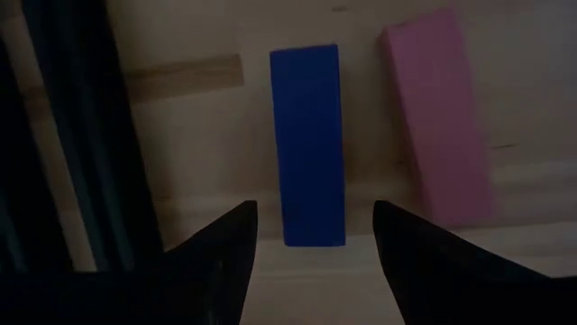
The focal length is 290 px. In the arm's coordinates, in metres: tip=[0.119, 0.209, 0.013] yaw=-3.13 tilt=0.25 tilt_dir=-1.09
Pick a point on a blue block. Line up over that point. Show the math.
Blue block: at (307, 143)
Spot straight below the gripper: (318, 211)
Offset right in the picture ~ -0.005 m
Offset up in the picture ~ 0.027 m
Picture right, in the arm's axes = (cos(yaw), sin(yaw)) = (cos(-3.13), sin(-3.13)) = (-1.000, -0.012)
Picture up, in the arm's axes = (-sin(yaw), cos(yaw)) = (0.012, -1.000)
Move = offset right * picture right + offset up * picture up = -0.005 * (-1.000, -0.012) + 0.027 * (0.012, -1.000) = (0.005, -0.027) m
Goal = tip + move = (0.119, 0.209) + (0.005, -0.027) = (0.124, 0.182) m
Length of the move = sqrt(0.005**2 + (-0.027)**2) = 0.027 m
Lined up before the move (within 0.02 m)? 0.027 >= 0.02, so no
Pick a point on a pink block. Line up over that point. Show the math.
Pink block: at (436, 117)
Spot straight below the gripper: (318, 211)
Offset right in the picture ~ 0.043 m
Offset up in the picture ~ 0.036 m
Picture right, in the arm's axes = (cos(yaw), sin(yaw)) = (cos(-3.13), sin(-3.13)) = (-1.000, -0.012)
Picture up, in the arm's axes = (-sin(yaw), cos(yaw)) = (0.012, -1.000)
Move = offset right * picture right + offset up * picture up = 0.043 * (-1.000, -0.012) + 0.036 * (0.012, -1.000) = (-0.043, -0.037) m
Goal = tip + move = (0.119, 0.209) + (-0.043, -0.037) = (0.076, 0.172) m
Length of the move = sqrt((-0.043)**2 + (-0.037)**2) = 0.057 m
Lined up before the move (within 0.02 m)? 0.057 >= 0.02, so no
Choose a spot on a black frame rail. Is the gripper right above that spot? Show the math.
Black frame rail: at (73, 135)
Spot straight below the gripper: (318, 211)
Offset right in the picture ~ -0.111 m
Offset up in the picture ~ 0.030 m
Picture right, in the arm's axes = (cos(yaw), sin(yaw)) = (cos(-3.13), sin(-3.13)) = (-1.000, -0.012)
Picture up, in the arm's axes = (-sin(yaw), cos(yaw)) = (0.012, -1.000)
Move = offset right * picture right + offset up * picture up = -0.111 * (-1.000, -0.012) + 0.030 * (0.012, -1.000) = (0.111, -0.029) m
Goal = tip + move = (0.119, 0.209) + (0.111, -0.029) = (0.230, 0.180) m
Length of the move = sqrt(0.111**2 + (-0.029)**2) = 0.115 m
Lined up (within 0.02 m)? 0.115 >= 0.02, so no
